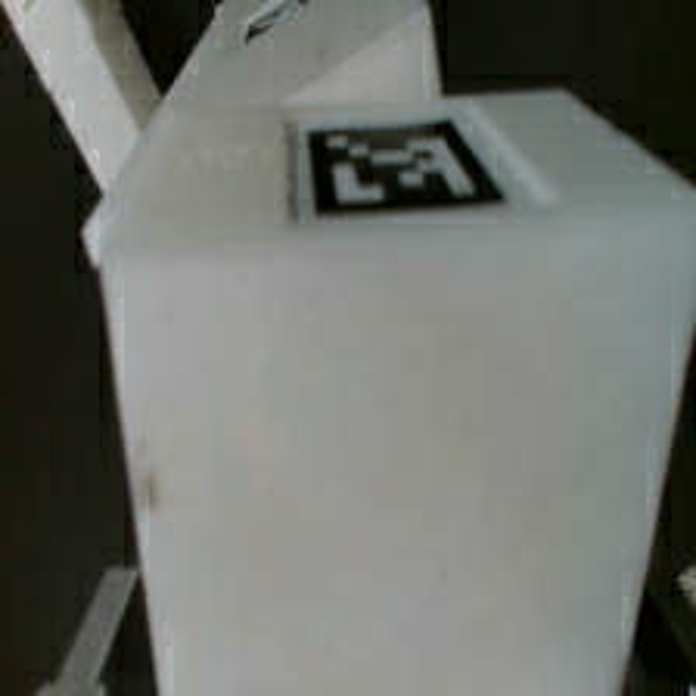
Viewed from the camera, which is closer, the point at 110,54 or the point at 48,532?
the point at 110,54

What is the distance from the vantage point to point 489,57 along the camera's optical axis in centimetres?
20.7

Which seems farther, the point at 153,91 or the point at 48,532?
the point at 48,532

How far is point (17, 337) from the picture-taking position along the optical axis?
21.4 cm

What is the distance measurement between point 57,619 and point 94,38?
0.178 meters

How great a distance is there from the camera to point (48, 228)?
0.203 meters

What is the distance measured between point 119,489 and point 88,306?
0.056 m

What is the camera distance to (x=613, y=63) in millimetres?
212

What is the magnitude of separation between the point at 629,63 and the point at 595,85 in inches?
0.59

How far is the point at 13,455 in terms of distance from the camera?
226 millimetres

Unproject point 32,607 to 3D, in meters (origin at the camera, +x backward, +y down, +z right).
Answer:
(-0.251, 0.076, -0.164)

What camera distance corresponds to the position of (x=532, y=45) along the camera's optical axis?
20.7cm

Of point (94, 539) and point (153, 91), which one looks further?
point (94, 539)

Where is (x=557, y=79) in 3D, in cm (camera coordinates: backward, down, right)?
(-21.2, -6.4, 8.8)

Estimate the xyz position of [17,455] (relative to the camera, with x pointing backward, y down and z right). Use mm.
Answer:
(-226, 29, -155)

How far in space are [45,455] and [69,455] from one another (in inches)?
0.42

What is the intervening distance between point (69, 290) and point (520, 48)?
0.199 metres

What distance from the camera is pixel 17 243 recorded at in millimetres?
205

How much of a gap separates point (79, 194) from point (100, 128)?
4.0cm

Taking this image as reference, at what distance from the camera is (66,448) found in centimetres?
22.9

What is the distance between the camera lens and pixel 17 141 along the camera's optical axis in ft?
0.636
